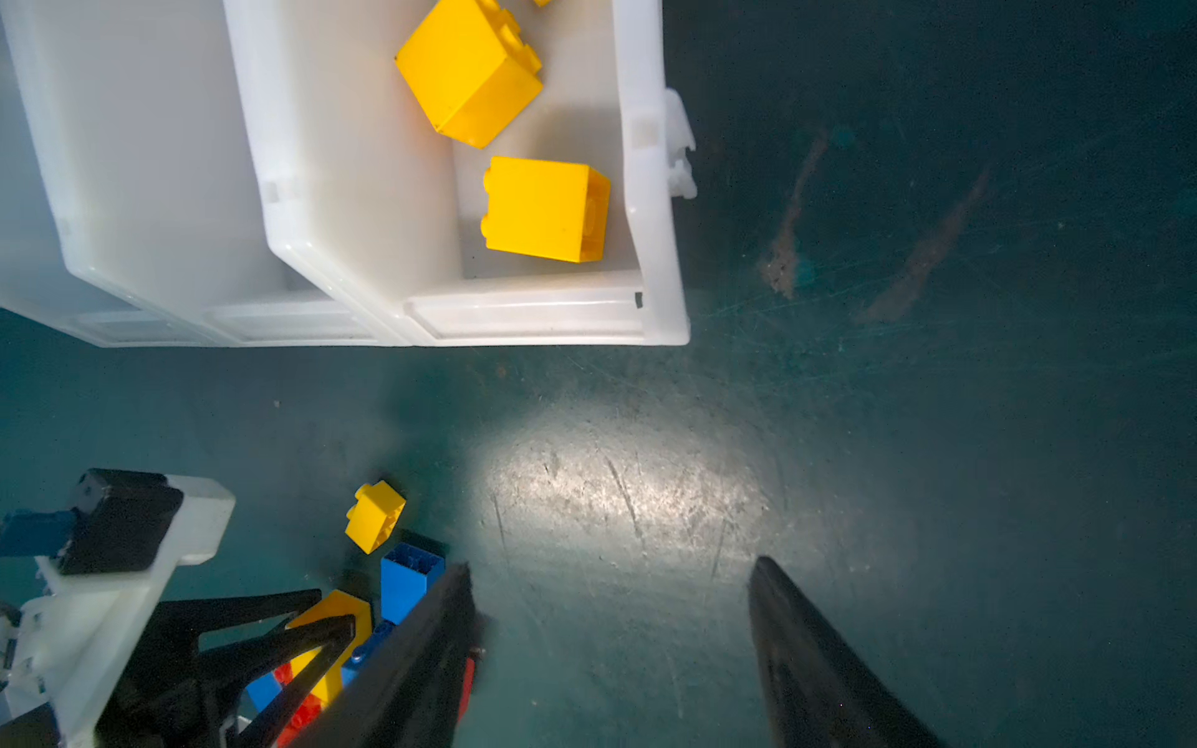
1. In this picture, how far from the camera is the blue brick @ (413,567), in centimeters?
about 23.6 cm
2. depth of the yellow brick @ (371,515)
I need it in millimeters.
about 236 mm
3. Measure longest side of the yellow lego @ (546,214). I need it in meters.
about 0.046 m
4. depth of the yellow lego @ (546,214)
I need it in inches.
about 6.0 in
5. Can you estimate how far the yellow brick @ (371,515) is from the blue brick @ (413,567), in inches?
about 1.4 in
